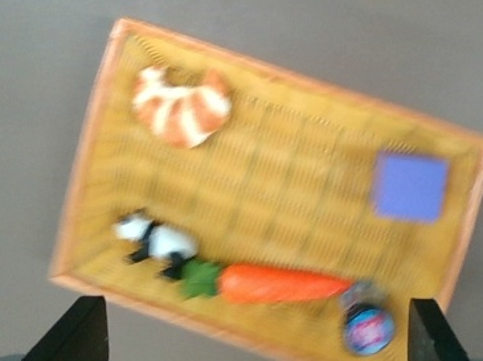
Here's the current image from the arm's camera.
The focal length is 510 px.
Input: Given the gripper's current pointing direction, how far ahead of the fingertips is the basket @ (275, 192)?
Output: Depth-wise, along the approach, the basket @ (275, 192) lies in front of the fingers by 16.3 in.
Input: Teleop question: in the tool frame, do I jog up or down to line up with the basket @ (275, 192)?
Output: For pointing at the basket @ (275, 192), the required vertical shift in the tool frame is down.
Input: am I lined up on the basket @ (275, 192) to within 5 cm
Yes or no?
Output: yes
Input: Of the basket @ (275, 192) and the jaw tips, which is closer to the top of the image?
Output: The basket @ (275, 192) is nearer the top of the image than the jaw tips.
